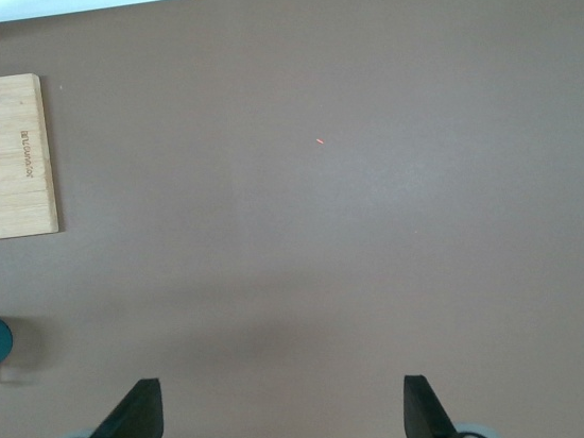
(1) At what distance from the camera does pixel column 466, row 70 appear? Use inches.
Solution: 23.5 inches
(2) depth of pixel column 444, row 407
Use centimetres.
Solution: 59.9 centimetres
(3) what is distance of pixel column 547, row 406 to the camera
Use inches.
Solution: 23.1 inches
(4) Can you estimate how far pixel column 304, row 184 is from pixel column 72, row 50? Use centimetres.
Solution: 40.6 centimetres
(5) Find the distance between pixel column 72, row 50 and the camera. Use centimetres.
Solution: 64.2 centimetres
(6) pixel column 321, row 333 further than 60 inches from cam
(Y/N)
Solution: N
